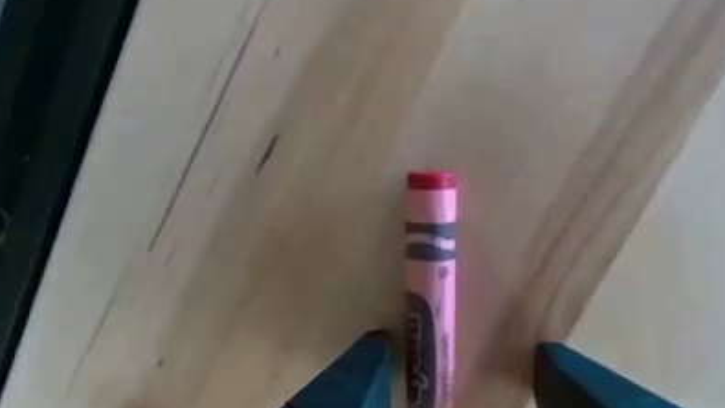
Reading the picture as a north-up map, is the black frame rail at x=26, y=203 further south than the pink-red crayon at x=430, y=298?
No

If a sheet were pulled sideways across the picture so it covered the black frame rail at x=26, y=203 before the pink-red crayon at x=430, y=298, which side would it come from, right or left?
Left

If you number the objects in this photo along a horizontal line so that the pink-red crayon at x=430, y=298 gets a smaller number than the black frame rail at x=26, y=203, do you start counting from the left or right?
Right

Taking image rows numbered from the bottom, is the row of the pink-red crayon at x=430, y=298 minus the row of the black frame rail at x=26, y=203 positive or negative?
Negative

